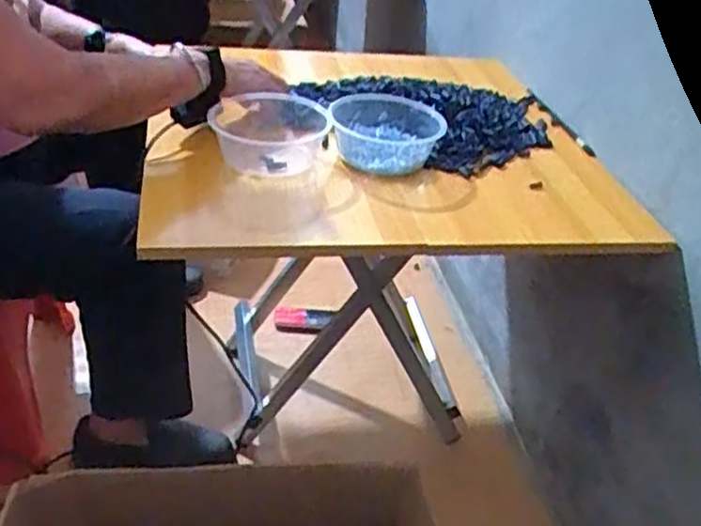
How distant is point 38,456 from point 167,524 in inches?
12.29

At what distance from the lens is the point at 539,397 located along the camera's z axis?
4.004 feet

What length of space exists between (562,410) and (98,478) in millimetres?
680

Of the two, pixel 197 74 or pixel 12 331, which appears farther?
pixel 12 331

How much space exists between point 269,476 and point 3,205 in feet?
1.629

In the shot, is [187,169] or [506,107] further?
[506,107]

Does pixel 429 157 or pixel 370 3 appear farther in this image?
pixel 370 3

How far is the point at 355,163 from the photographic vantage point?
92.0 centimetres

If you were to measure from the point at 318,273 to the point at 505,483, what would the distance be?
481mm

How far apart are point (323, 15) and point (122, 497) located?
4.917 ft

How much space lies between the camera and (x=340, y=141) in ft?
3.002

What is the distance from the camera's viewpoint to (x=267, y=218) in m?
0.922

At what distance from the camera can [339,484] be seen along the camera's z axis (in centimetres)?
93.8

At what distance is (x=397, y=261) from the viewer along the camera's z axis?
3.275 feet

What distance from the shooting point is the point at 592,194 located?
0.917 meters

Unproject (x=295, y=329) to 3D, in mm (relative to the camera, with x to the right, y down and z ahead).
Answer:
(-106, 127, 1420)

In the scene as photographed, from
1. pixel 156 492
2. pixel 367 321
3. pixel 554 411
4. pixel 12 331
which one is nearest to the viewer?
pixel 156 492

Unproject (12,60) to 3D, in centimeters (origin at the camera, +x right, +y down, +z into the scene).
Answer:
(-30.9, -18.5, 67.5)

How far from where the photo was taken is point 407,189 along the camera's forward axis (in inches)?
35.58

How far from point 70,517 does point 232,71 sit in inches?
23.65

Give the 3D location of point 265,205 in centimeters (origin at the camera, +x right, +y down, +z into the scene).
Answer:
(-10.4, -7.1, 90.1)

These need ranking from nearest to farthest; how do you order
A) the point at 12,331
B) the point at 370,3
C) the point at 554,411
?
the point at 12,331 → the point at 554,411 → the point at 370,3

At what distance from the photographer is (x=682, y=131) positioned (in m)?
0.834
